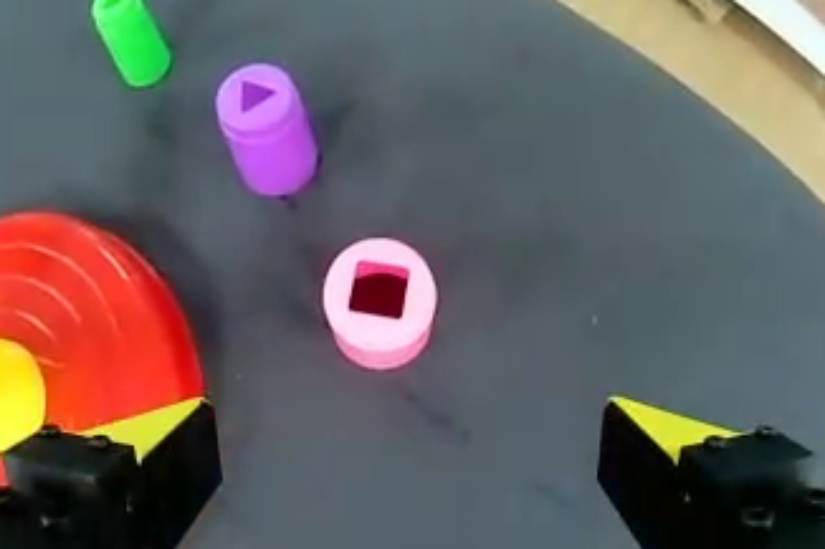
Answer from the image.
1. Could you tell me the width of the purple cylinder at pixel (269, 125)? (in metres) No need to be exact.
0.03 metres
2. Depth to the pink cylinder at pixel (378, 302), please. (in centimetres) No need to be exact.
17 centimetres
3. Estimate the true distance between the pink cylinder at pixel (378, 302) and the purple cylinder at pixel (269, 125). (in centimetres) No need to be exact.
7 centimetres
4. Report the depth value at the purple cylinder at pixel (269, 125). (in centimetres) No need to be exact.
18 centimetres
